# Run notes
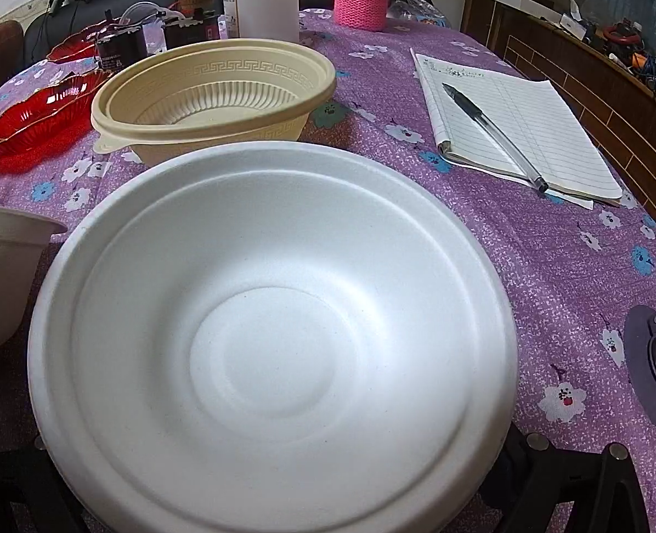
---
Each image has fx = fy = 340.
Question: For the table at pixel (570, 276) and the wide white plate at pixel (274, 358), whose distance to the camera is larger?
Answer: table

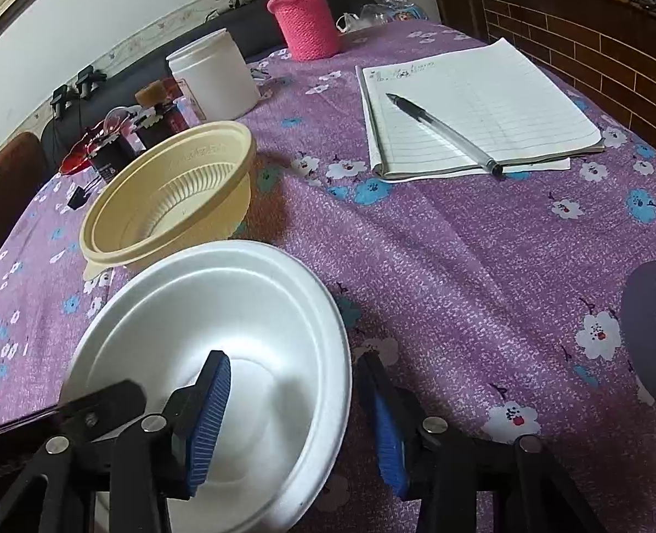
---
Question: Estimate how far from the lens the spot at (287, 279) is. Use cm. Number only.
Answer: 12.1

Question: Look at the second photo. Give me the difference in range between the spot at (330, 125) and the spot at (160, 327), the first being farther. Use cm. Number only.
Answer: 13.1

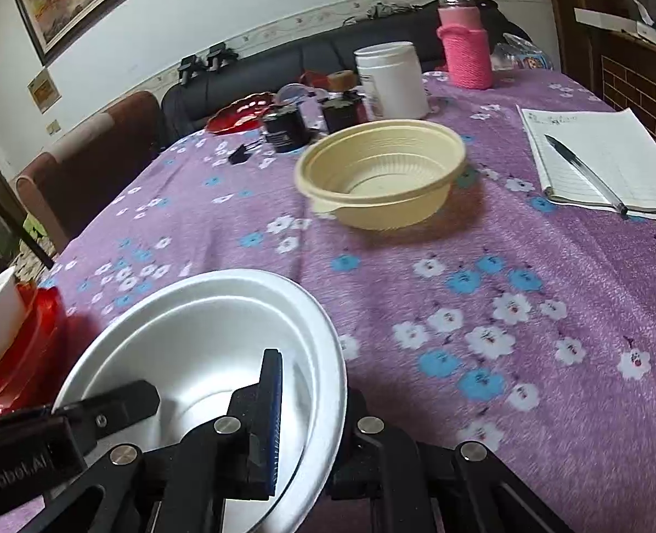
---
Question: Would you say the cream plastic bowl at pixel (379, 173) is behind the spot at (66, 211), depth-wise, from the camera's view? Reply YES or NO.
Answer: NO.

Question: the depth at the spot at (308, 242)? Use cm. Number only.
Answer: 28.1

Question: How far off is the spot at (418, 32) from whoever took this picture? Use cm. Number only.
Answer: 115.9

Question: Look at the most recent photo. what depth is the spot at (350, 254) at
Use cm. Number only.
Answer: 25.6

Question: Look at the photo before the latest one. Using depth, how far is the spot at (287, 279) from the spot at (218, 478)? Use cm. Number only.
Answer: 9.1

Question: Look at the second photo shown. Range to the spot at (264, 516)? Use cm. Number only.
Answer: 6.8

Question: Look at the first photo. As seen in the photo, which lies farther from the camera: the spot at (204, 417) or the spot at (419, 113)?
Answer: spot at (419, 113)

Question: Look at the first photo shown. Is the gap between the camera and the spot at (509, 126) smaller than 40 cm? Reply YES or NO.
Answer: YES.

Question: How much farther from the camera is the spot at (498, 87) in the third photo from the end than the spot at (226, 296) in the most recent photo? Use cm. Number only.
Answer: 13.1

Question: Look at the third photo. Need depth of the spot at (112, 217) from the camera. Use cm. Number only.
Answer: 47.8

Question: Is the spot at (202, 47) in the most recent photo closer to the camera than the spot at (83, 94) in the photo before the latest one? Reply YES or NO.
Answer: NO.

